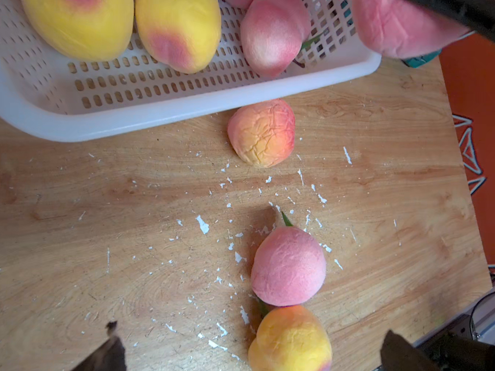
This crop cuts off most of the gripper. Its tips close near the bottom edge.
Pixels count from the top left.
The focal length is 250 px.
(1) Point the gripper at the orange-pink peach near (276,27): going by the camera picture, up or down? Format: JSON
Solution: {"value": "up"}
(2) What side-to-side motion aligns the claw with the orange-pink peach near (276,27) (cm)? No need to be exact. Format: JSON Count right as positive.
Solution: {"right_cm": 3}
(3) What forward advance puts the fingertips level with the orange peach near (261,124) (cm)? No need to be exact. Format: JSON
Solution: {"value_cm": 19}
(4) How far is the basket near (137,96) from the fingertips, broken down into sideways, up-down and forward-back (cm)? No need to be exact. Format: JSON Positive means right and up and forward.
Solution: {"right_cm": -11, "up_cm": 7, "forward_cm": 21}
